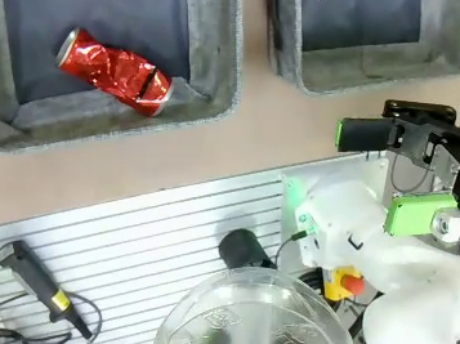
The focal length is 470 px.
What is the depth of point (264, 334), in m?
0.129
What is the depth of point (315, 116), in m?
0.649
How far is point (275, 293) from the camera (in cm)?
14.1
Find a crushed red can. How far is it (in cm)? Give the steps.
Position in the image: (120, 74)
Opposite edges: (105, 90), (127, 50)
Apparent size = sqrt((127 - 105)**2 + (90 - 50)**2) = 46 px
Actual size ~ 4.8 cm
Distance from the camera = focal length * actual size / apparent size = 470 * 4.8 / 46 = 49.0 cm
